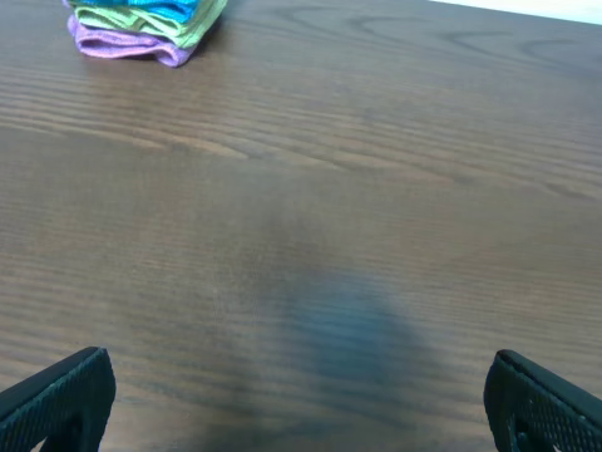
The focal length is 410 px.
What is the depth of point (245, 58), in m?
0.395
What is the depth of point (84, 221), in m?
0.255
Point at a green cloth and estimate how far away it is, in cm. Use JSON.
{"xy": [116, 18], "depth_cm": 34.1}
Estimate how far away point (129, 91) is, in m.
0.343
